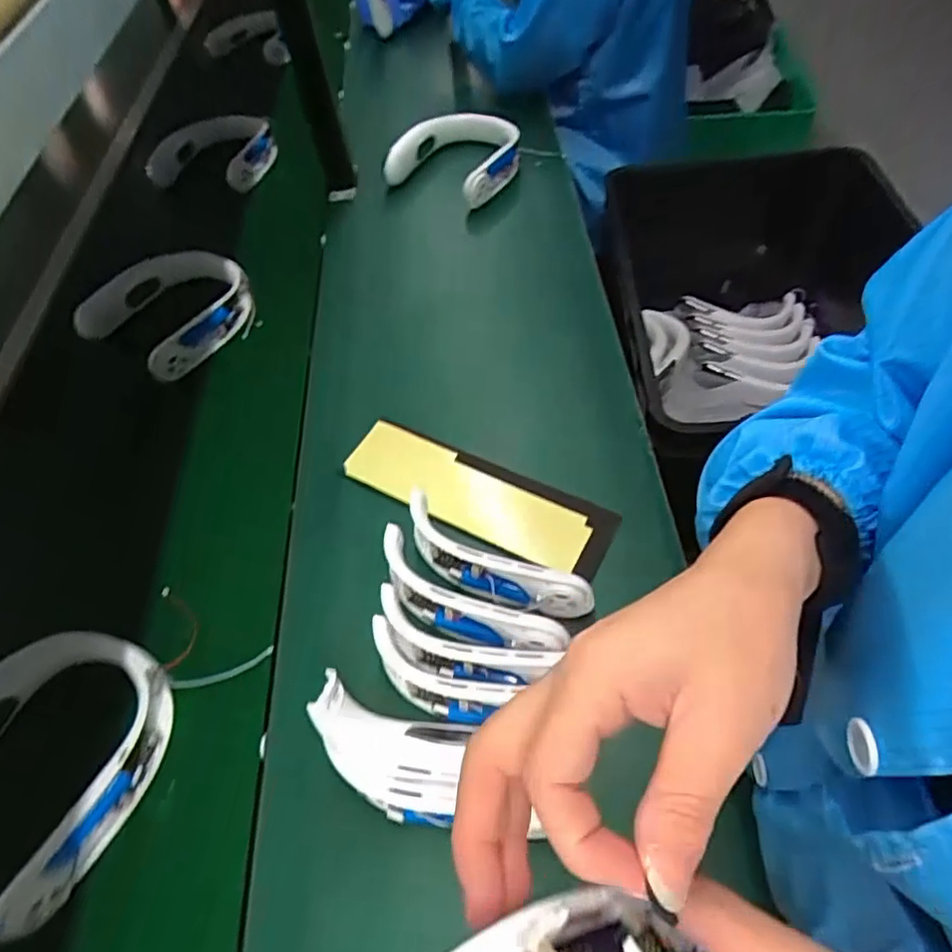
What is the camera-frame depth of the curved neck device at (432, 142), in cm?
102.6
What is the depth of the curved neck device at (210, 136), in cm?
106.7
